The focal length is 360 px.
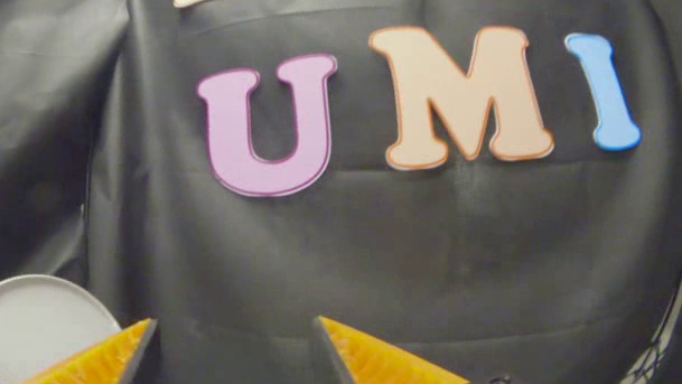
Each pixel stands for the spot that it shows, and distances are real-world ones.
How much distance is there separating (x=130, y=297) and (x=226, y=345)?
9.03 inches

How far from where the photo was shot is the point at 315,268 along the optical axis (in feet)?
2.162

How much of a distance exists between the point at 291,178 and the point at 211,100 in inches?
11.17

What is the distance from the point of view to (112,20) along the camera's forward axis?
0.710m

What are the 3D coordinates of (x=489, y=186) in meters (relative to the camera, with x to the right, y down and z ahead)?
(0.286, -0.006, 0.643)

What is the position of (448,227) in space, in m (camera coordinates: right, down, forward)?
(0.201, 0.077, 0.643)

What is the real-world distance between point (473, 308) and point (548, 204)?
26.2cm

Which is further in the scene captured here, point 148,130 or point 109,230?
point 148,130

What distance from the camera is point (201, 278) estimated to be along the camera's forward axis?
675 mm

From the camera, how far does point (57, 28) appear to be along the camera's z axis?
0.581 m

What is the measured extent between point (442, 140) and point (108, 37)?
0.837 m

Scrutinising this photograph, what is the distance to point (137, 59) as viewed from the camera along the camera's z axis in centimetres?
74.6

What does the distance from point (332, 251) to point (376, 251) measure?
0.271ft

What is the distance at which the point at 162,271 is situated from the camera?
67.6 cm

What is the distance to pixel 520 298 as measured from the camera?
60.4 centimetres

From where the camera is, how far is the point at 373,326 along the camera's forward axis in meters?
0.628

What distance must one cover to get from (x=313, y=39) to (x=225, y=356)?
790mm

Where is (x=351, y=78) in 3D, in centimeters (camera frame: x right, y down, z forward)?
(2.9, -25.8, 69.8)

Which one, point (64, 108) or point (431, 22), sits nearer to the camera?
point (64, 108)

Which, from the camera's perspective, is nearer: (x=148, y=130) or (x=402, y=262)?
(x=402, y=262)

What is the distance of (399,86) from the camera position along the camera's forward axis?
2.239 feet
